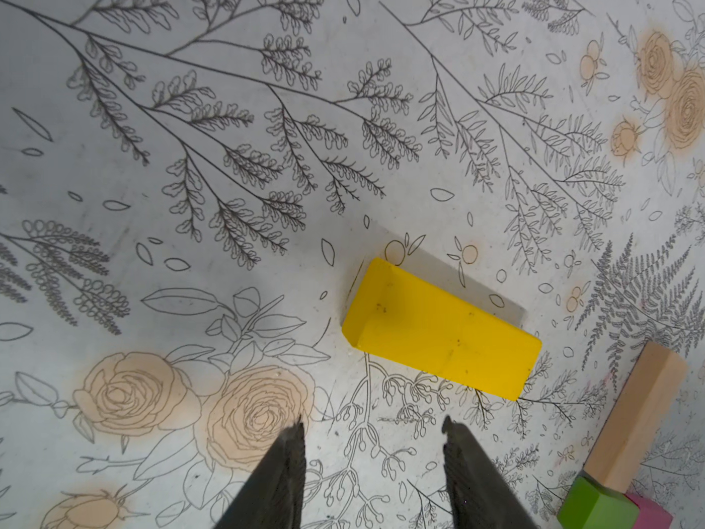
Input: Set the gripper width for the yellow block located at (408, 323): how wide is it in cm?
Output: 3 cm
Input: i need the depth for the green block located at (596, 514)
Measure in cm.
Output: 21 cm
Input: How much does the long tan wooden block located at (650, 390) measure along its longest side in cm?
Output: 9 cm
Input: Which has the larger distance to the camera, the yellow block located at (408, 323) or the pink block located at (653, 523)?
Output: the pink block
